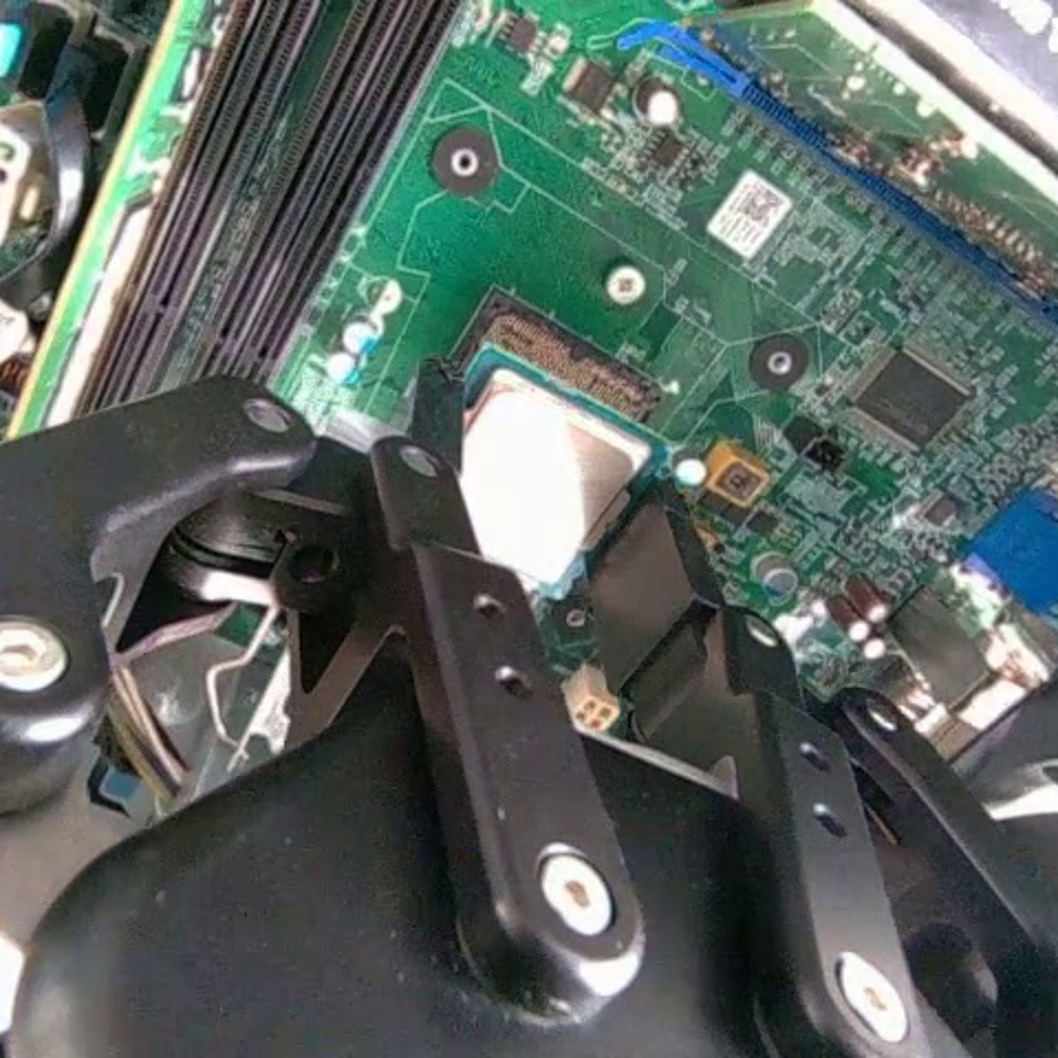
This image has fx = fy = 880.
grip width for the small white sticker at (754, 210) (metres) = 0.012
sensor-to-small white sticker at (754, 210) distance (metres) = 0.165
